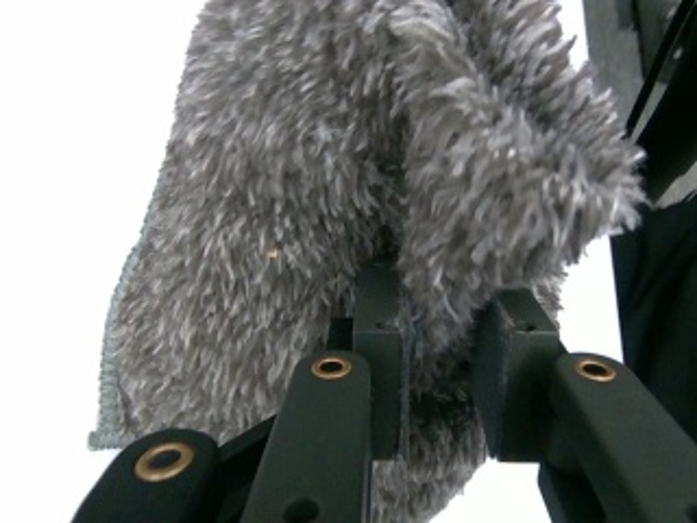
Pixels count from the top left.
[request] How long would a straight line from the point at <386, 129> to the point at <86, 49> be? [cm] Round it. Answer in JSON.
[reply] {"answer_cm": 19}
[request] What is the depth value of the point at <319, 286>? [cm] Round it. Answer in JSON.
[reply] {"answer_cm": 11}
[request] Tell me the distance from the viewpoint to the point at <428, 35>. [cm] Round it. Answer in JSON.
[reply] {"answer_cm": 8}
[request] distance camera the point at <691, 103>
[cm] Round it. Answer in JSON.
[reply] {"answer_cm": 36}
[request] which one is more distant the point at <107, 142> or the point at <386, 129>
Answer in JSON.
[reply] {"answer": "point at <107, 142>"}
